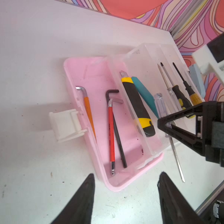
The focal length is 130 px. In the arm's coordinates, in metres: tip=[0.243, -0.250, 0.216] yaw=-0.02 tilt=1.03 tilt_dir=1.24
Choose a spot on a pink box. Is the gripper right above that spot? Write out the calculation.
Pink box: at (85, 77)
Where the gripper would land: (78, 182)
Error right in the image ≈ -0.024 m, after correcting for the viewing angle (in raw pixels, the point is right of the landing spot)
Error up in the image ≈ 0.239 m
Image right, in the arm's axes = (cos(yaw), sin(yaw)) = (cos(-0.02), sin(-0.02)) = (1.000, -0.020)
Image up, in the arm's axes = (-sin(yaw), cos(yaw)) = (0.020, 1.000)
Move = error right × image right + error up × image up = -0.024 × (1.000, -0.020) + 0.239 × (0.020, 1.000) = (-0.019, 0.239) m
New position = tip + move = (0.243, -0.250) + (-0.019, 0.239) = (0.224, -0.011) m
Length of the move = √((-0.019)² + 0.239²) = 0.240 m
Lined up (within 0.02 m)? 0.240 ≥ 0.02, so no
